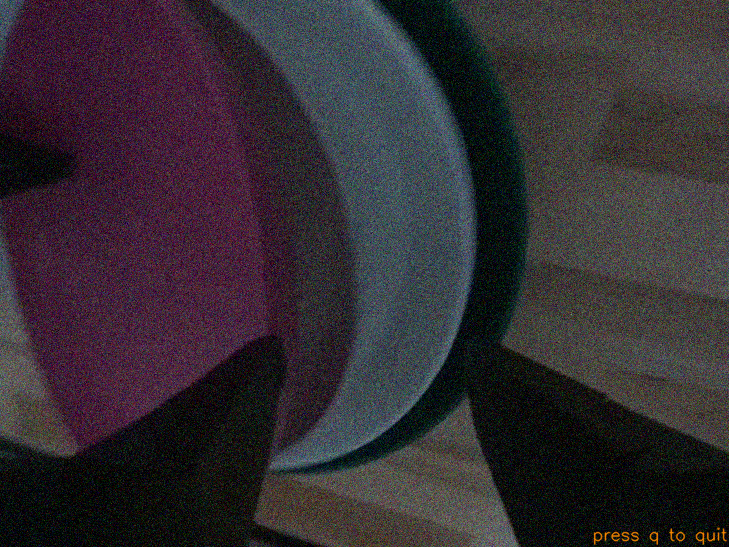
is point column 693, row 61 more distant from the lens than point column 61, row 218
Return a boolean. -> false
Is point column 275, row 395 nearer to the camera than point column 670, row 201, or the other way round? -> point column 275, row 395
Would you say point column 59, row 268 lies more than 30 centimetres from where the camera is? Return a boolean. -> false
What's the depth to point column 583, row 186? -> 20.4 centimetres
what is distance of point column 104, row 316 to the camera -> 21.8 centimetres
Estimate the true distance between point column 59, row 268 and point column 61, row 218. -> 2.4 centimetres
